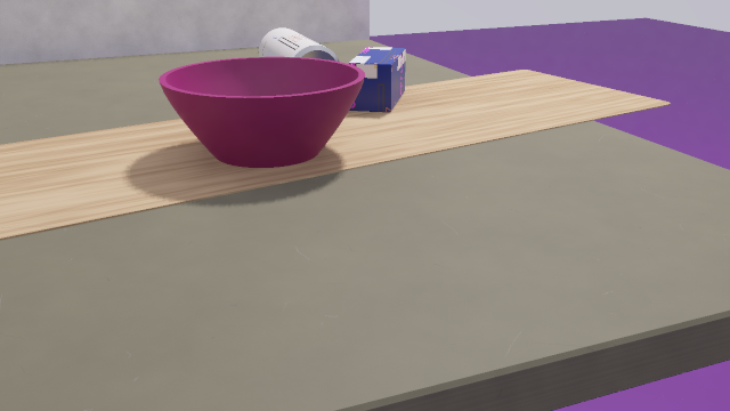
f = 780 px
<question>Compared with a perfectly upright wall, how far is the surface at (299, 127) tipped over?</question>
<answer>Approx. 31°</answer>
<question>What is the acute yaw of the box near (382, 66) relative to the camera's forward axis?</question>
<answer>Approx. 11°</answer>
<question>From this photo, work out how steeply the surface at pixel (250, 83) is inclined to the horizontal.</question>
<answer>Approx. 61°</answer>
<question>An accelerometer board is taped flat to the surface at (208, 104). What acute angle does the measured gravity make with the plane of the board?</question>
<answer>Approx. 20°</answer>
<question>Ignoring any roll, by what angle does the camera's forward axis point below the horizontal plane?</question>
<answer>Approx. 21°</answer>
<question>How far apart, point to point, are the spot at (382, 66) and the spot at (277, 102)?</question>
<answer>Approx. 8.3 inches</answer>
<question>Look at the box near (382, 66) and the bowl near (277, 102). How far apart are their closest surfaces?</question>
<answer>Approx. 2.8 inches</answer>
